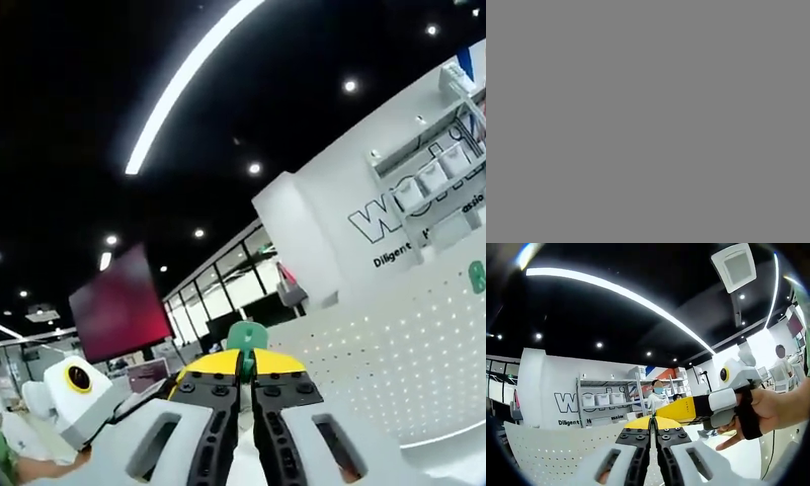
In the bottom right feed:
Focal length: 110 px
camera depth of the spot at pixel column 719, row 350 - 4.891 meters
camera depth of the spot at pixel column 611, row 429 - 0.270 meters
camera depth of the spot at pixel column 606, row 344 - 2.884 meters
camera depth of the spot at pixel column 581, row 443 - 0.190 meters
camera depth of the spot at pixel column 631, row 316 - 2.214 meters
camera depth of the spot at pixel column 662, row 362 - 4.642 meters
